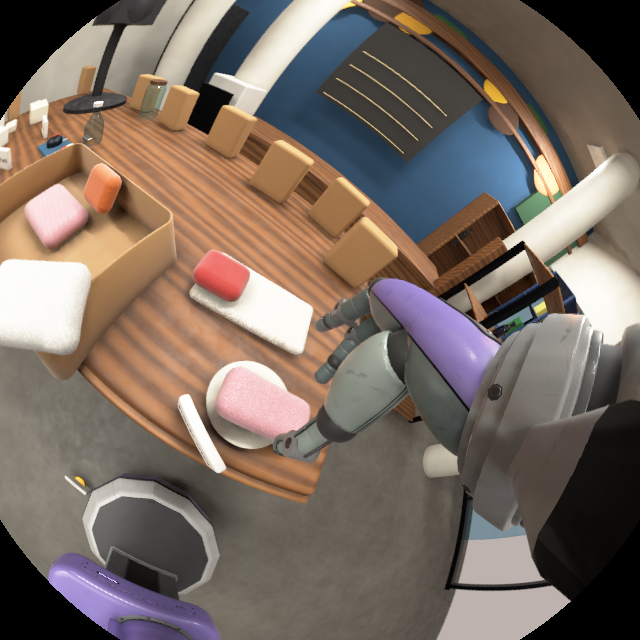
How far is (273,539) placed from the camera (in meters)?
0.819

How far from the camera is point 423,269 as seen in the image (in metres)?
1.690

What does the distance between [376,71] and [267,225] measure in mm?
2280

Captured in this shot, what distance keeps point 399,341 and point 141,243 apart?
1.401ft

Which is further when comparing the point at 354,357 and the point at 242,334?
the point at 242,334

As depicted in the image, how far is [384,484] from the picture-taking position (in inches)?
55.72

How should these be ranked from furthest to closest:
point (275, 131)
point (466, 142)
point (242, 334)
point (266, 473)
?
point (466, 142)
point (275, 131)
point (242, 334)
point (266, 473)

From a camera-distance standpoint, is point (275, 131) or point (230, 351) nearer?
point (230, 351)

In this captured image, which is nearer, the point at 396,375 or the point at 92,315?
the point at 396,375

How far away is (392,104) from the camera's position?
144.0 centimetres

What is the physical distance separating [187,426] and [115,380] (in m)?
0.160

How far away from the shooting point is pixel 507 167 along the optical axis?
1.648 m

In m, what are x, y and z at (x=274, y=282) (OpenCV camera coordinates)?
(-0.127, -0.104, 0.619)

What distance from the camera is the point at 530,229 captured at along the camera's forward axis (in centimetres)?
114.9

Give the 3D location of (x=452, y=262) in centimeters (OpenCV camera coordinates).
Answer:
(155.8, -67.6, 230.3)

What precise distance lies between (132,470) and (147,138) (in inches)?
58.34

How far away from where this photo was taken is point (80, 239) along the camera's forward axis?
0.952ft

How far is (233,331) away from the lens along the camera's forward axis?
479 millimetres

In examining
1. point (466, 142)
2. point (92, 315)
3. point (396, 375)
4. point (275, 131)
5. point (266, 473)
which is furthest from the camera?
point (466, 142)

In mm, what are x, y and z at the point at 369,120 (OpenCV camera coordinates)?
(500, -2017, 1635)

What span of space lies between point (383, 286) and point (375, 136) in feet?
9.629

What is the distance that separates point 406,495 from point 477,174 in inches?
139.05

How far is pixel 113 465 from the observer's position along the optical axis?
57.8 centimetres
